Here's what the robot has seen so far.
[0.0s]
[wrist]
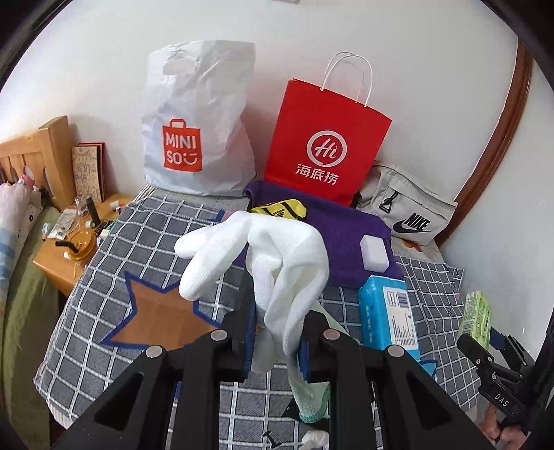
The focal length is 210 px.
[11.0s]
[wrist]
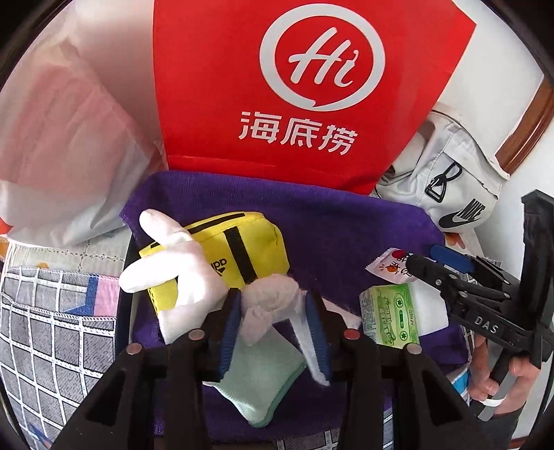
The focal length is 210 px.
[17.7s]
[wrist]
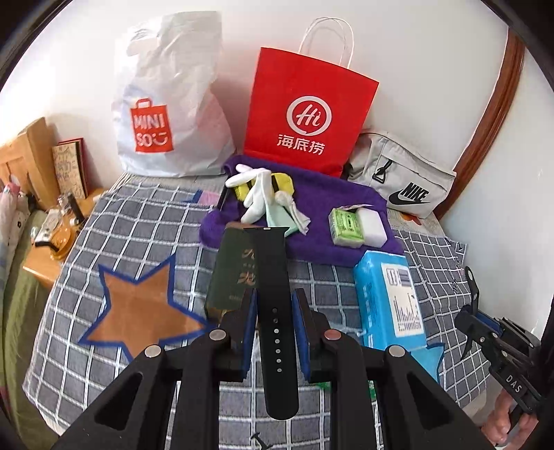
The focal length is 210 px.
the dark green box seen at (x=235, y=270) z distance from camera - 231 mm
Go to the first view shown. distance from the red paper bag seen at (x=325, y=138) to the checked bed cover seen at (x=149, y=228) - 386 mm
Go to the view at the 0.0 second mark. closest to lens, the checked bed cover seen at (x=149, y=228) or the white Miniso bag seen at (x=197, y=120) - the white Miniso bag
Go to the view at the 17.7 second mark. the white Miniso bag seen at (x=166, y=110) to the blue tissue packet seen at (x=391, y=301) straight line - 432 mm
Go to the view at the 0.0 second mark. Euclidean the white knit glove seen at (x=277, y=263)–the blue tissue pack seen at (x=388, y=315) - 292 mm
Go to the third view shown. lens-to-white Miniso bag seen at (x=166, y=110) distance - 252 mm
